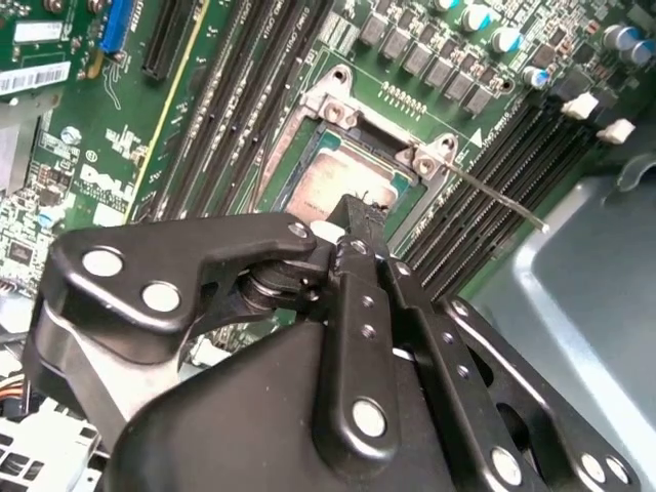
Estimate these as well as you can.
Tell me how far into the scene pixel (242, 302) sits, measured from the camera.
about 107mm
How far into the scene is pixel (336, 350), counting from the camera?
about 74mm
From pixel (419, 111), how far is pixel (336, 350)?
about 130mm
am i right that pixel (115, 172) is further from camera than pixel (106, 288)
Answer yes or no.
yes
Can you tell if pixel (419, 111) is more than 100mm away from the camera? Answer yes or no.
yes
